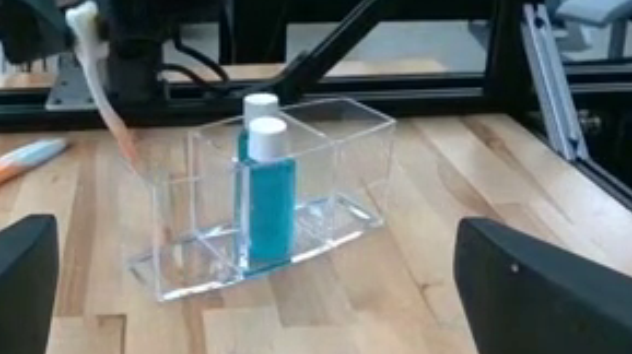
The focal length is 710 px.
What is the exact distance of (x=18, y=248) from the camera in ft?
0.288

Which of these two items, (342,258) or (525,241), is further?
(342,258)

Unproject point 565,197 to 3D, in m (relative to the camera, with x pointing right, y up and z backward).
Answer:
(0.181, -0.014, -0.569)

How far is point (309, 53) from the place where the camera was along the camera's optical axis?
661 mm

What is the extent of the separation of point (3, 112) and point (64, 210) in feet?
0.581

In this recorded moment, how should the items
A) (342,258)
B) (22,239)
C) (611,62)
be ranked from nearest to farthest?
(22,239), (342,258), (611,62)

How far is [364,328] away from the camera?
0.410 meters

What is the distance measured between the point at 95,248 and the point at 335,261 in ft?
0.517

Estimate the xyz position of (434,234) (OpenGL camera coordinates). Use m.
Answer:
(0.077, -0.038, -0.506)

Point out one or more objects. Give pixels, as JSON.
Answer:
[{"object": "orange-and-white toothbrush", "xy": [106, 101]}]

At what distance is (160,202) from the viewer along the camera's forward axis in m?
0.514

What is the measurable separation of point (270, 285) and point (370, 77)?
1.134 feet

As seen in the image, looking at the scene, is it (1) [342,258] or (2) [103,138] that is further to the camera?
(2) [103,138]

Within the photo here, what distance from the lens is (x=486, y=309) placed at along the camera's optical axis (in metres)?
0.104

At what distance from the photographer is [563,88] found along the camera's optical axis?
651 mm

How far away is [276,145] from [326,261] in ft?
0.315

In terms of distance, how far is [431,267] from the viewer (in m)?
0.469

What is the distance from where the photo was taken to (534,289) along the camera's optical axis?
9.3 cm
